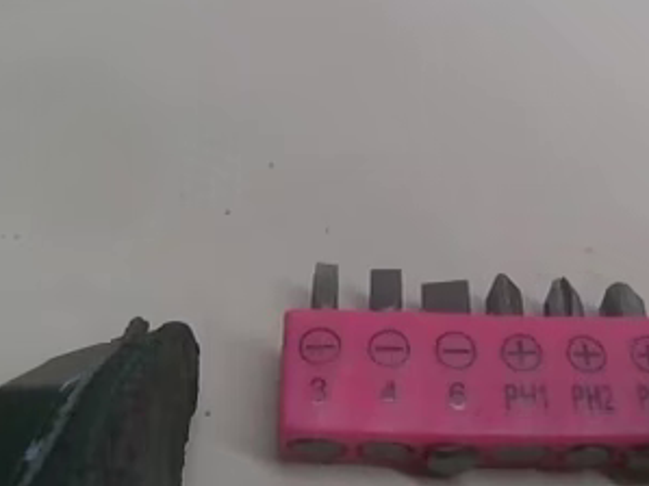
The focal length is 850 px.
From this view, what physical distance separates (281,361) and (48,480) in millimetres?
55

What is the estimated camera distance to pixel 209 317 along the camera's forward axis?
118 millimetres

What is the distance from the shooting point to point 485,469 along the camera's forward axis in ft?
0.348

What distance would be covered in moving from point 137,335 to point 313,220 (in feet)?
0.156

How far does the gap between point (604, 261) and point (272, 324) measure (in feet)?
0.168

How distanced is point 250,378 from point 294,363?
11 mm

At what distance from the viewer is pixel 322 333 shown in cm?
10.7

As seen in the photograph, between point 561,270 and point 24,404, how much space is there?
0.082 meters

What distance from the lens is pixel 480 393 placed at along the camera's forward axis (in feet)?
0.335

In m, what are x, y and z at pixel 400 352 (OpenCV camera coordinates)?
(0.009, 0.014, 0.105)

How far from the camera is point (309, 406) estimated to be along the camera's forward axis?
0.331 feet

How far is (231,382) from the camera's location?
11.2cm

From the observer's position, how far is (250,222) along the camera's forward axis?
13.0 centimetres

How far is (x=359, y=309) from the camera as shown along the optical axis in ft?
0.392

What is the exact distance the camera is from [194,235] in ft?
0.421

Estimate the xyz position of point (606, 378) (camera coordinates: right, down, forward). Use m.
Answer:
(0.035, 0.017, 0.103)

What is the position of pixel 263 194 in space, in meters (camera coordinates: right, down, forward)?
(-0.009, -0.007, 0.135)
